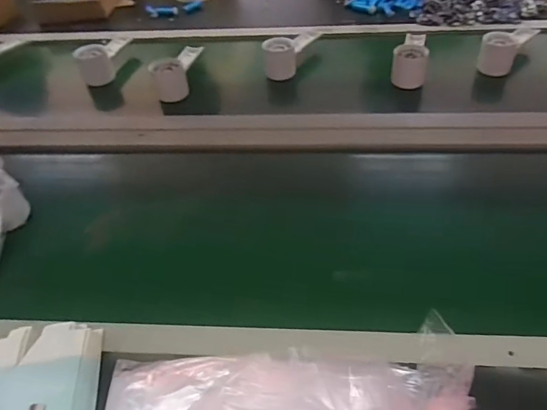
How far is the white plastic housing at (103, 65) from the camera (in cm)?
86.5
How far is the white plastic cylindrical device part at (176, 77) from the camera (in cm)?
81.5
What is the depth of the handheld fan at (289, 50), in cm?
83.7
